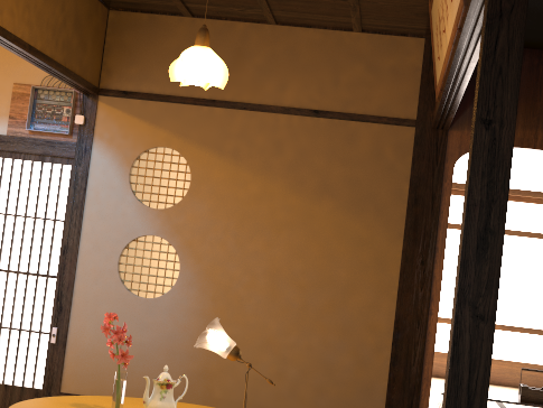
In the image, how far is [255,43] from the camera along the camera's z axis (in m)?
6.63

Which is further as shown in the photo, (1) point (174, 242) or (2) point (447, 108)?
(1) point (174, 242)

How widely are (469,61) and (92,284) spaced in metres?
3.30

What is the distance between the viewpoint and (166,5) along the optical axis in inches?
255

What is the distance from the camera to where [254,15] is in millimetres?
6473

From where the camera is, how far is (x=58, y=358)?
663 cm

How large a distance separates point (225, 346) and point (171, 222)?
1.27 metres

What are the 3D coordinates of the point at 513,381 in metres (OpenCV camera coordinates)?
(2.53, 1.86, 10.38)

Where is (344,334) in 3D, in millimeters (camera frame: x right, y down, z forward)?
(471, 844, 6432)

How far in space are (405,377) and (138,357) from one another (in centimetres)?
176

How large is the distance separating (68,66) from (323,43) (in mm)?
1672

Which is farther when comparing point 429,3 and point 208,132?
point 208,132

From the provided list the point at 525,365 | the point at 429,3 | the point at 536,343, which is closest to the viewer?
the point at 429,3

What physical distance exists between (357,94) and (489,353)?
4151mm

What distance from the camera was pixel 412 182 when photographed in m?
6.44

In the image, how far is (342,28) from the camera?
656 cm

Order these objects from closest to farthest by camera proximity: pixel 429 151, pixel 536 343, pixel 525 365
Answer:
pixel 429 151 < pixel 525 365 < pixel 536 343

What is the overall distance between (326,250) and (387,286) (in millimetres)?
461

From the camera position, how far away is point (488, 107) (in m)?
2.57

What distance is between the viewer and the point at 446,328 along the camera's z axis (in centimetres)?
1458

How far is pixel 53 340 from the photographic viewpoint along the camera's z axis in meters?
6.63

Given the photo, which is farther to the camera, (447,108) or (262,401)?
(262,401)

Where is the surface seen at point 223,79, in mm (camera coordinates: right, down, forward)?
(-312, -811, 6438)
